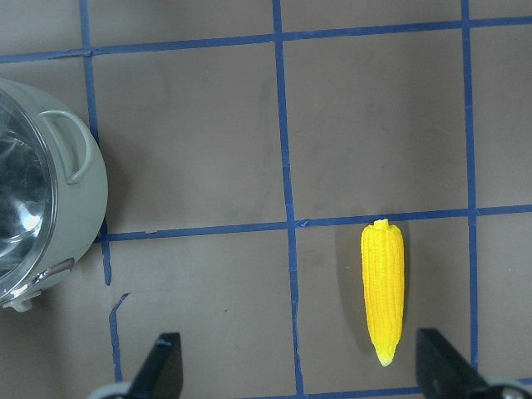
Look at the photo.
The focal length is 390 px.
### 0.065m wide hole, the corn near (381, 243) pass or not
yes

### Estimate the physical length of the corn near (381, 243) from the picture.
Maybe 0.188m.

